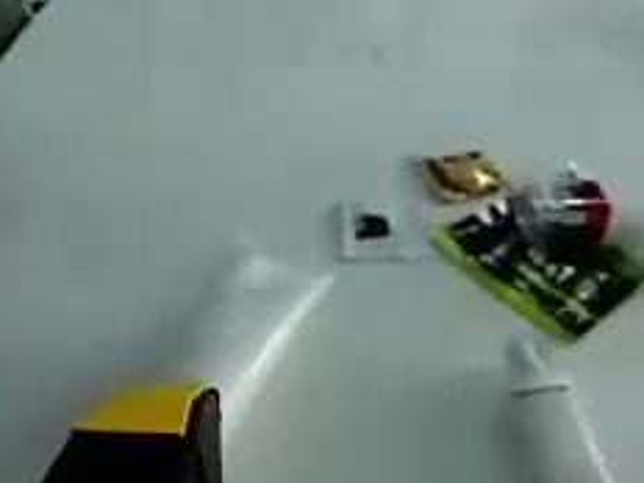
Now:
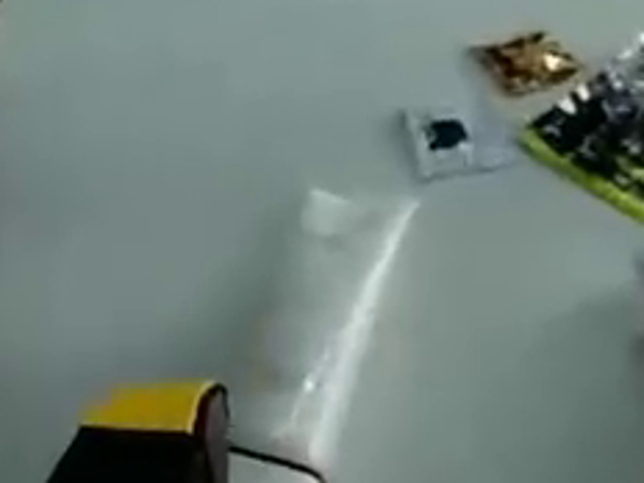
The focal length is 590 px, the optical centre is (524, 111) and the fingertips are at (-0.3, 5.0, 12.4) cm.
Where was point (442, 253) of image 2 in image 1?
[346, 323]
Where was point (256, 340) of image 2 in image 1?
[174, 358]
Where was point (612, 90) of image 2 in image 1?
[528, 207]
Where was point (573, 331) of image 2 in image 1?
[446, 401]
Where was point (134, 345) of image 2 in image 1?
[75, 348]
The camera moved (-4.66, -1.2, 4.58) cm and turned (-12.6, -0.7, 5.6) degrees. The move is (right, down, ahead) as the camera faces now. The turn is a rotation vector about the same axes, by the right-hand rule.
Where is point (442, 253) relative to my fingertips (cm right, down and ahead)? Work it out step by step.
In image 1: (346, 323)
Lens distortion: too large to triangulate
Estimated depth: about 27.6 cm
Right of the camera: about -3.9 cm
Down from the camera: about 6.9 cm
Offset = (right, down, depth) - fingertips = (-3.9, 6.9, 27.6) - (-0.3, 5.0, 12.4) = (-3.6, 1.9, 15.2) cm
Between the fingers? no
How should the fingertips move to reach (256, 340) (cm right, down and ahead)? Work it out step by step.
In image 1: (174, 358)
Lens distortion: too large to triangulate
Estimated depth: about 20.8 cm
Right of the camera: about -10.8 cm
Down from the camera: about 9.2 cm
Offset = (right, down, depth) - fingertips = (-10.8, 9.2, 20.8) - (-0.3, 5.0, 12.4) = (-10.5, 4.2, 8.4) cm
Between the fingers? no
